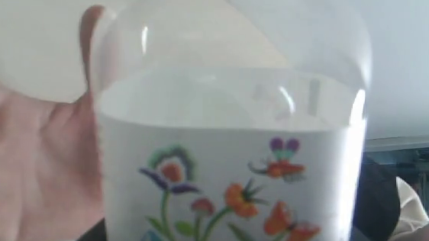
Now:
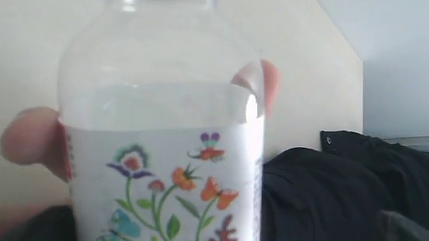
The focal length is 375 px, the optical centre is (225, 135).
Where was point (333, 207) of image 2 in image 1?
hidden
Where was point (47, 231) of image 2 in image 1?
on the gripper
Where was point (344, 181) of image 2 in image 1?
hidden
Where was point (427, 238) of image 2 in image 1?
on the gripper
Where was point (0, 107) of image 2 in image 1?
out of view
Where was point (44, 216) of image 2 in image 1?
on the gripper
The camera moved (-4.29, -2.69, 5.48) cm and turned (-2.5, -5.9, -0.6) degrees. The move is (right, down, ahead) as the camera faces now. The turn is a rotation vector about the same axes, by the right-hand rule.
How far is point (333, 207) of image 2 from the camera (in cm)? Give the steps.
Same point in image 1: hidden, so can't triangulate
Estimated depth ≈ 34.0 cm
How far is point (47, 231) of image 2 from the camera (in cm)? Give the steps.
Same point in image 1: it moves with the camera, so can't triangulate
Estimated depth ≈ 10.1 cm
